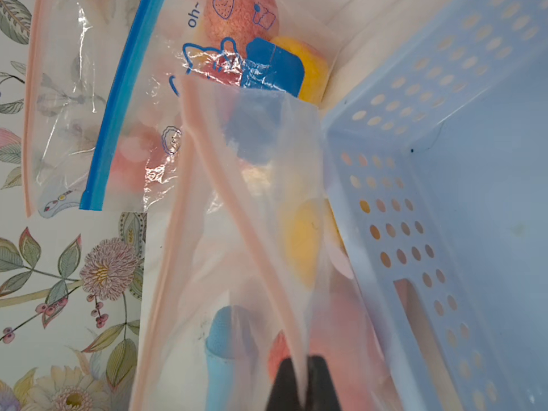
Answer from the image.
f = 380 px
spatial distance point (484, 396) to point (26, 26) (cm): 65.9
range to point (505, 103) (cm): 21.5
sensor-to-point (87, 133) distance (cm): 34.7
depth of point (407, 224) (cm): 23.4
